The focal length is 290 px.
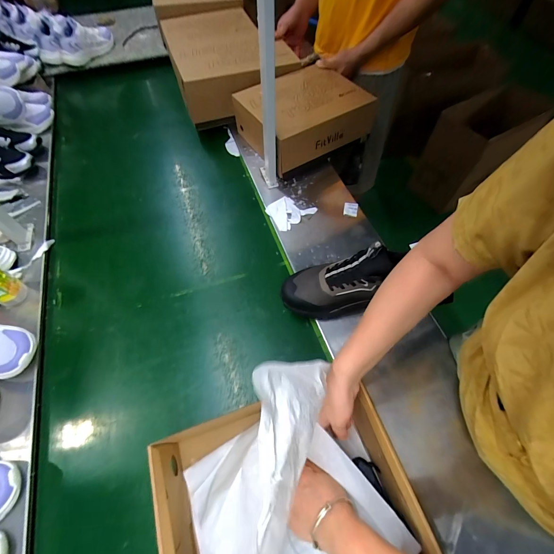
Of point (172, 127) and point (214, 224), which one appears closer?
point (214, 224)

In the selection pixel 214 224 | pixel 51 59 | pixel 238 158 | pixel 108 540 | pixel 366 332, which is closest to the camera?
pixel 366 332

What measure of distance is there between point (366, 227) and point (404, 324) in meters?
0.378

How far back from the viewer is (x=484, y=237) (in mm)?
272

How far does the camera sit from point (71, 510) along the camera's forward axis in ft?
1.555

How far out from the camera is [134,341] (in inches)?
23.91

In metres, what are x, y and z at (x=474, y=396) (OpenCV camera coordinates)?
(0.281, 0.170, 0.411)

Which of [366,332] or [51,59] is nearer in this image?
[366,332]

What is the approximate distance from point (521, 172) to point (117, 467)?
0.694 m

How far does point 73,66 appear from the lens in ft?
3.423

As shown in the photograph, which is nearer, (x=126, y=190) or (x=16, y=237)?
(x=16, y=237)

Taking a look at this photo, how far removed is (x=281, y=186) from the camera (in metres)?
0.804

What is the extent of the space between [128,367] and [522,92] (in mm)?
2044

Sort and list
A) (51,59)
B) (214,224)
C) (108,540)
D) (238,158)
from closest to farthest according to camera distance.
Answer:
(108,540)
(214,224)
(238,158)
(51,59)

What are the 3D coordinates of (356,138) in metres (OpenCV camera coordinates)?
(0.234, -0.404, 0.842)

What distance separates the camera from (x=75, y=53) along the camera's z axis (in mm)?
1018

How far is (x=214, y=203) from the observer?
0.806m

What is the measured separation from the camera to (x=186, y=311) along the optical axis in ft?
2.138

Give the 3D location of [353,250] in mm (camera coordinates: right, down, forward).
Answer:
(185, -64, 695)

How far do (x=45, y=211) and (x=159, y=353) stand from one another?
1.721 feet

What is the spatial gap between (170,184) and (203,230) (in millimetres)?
203

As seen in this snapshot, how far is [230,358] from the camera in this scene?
596 mm

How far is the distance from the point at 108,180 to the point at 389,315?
84.4 centimetres
